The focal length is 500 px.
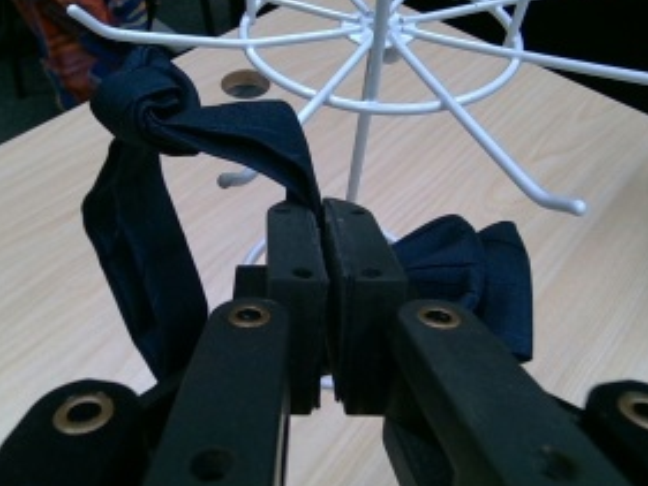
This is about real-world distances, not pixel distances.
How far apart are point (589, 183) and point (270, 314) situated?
44.6 cm

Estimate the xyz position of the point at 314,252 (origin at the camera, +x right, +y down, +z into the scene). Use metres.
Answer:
(-0.002, 0.002, 0.094)

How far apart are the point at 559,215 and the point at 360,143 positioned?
0.257 meters

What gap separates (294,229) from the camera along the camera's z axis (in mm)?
103

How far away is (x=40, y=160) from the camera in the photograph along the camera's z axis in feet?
1.348

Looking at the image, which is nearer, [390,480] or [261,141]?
[261,141]

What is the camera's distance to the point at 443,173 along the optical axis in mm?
440

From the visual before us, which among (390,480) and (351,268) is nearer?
(351,268)

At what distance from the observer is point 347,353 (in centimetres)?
8.6

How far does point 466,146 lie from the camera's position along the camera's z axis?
1.524ft

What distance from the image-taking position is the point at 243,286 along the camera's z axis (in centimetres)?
10.0

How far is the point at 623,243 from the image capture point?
0.410 m

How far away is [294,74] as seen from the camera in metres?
0.514

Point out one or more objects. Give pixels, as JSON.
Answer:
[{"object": "wire rack", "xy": [393, 54]}]

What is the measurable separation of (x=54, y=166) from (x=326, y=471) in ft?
1.069

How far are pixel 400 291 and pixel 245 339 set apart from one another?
2.8 centimetres

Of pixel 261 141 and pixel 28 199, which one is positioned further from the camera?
pixel 28 199

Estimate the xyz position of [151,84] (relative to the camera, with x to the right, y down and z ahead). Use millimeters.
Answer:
(-37, -34, 103)
